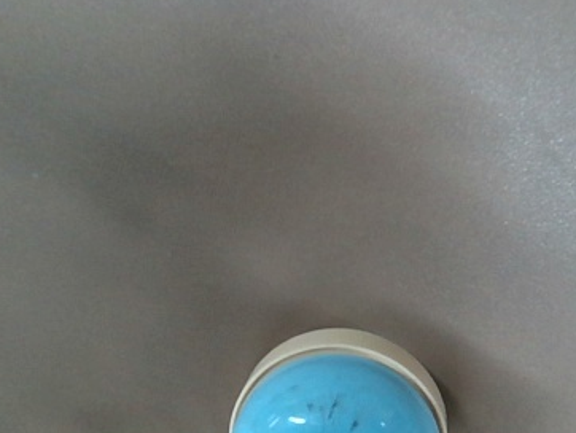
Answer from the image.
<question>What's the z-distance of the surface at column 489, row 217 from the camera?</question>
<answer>16.3 centimetres</answer>
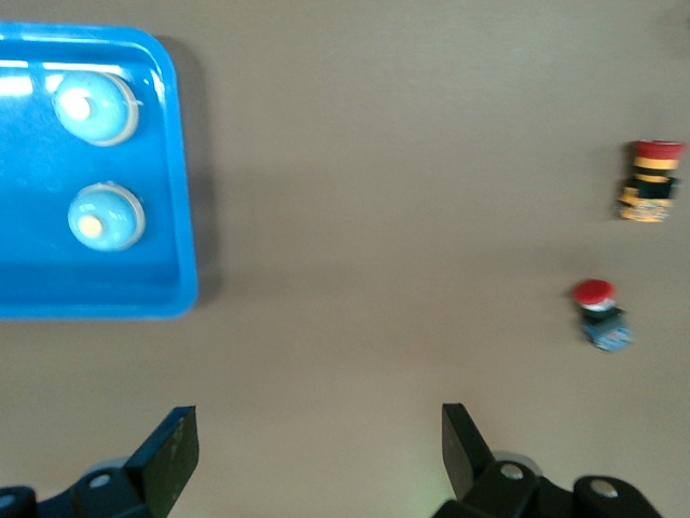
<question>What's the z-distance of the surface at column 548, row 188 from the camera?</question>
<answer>42.1 centimetres</answer>
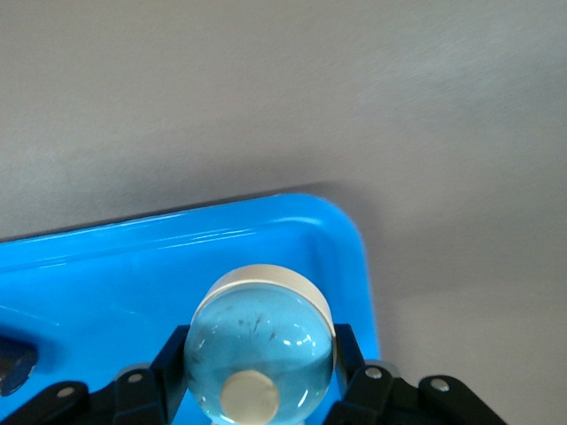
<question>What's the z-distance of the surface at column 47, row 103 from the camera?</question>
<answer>20.4 centimetres</answer>
